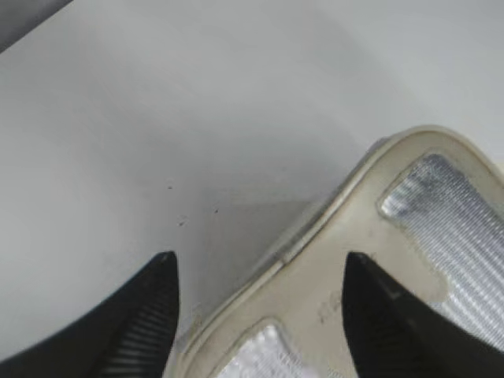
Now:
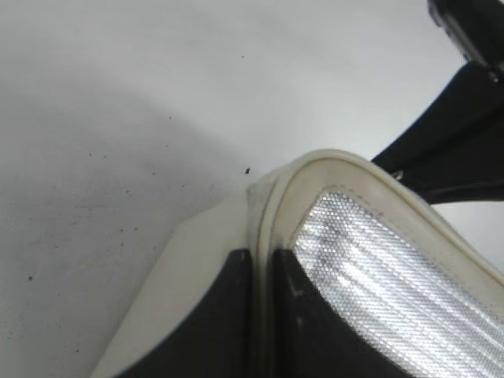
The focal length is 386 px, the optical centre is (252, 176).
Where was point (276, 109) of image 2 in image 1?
[413, 125]
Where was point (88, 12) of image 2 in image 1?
[285, 47]
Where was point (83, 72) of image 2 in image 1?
[276, 85]
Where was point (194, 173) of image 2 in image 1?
[337, 162]
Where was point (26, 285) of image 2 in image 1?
[221, 210]
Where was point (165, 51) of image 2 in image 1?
[332, 75]
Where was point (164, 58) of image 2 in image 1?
[331, 80]
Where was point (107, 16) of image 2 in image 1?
[297, 50]
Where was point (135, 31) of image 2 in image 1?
[314, 61]
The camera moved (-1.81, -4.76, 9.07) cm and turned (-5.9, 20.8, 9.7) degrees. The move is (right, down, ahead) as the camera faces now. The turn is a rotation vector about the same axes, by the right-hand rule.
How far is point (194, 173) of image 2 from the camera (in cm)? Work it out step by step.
Match in image 1: (337, 162)
Lens distortion: small
With the camera's turn undone = (337, 162) rotated by (5.9, -20.8, -9.7) degrees = (189, 120)
Disparity in y = 120 - 173 = -53 px
Pixels from centre = 120 - 176 = -56 px
Depth = (focal length * move down - pixels from centre * move ahead) / disparity = (386 * (-4.76) - (-56) * 9.07) / (-53) = (-1837.36 - (-507.92)) / (-53) = -1329.44 / (-53) = 25.1 cm
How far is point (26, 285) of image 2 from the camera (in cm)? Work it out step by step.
Match in image 1: (221, 210)
Lens distortion: small
With the camera's turn undone = (221, 210) rotated by (5.9, -20.8, -9.7) degrees = (74, 189)
Disparity in y = 189 - 285 = -96 px
Pixels from centre = 189 - 176 = 13 px
Depth = (focal length * move down - pixels from centre * move ahead) / disparity = (386 * (-4.76) - 13 * 9.07) / (-96) = (-1837.36 - 117.91) / (-96) = -1955.27 / (-96) = 20.4 cm
